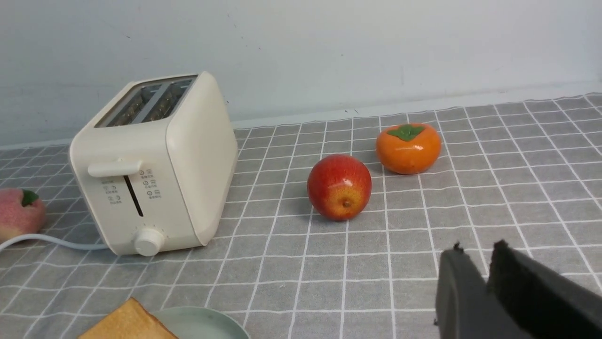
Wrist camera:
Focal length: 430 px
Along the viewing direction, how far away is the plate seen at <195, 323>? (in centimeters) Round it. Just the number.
43
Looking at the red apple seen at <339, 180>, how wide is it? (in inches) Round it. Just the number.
3
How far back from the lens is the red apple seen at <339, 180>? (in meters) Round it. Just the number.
0.50
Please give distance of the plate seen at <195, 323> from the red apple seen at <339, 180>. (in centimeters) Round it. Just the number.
22
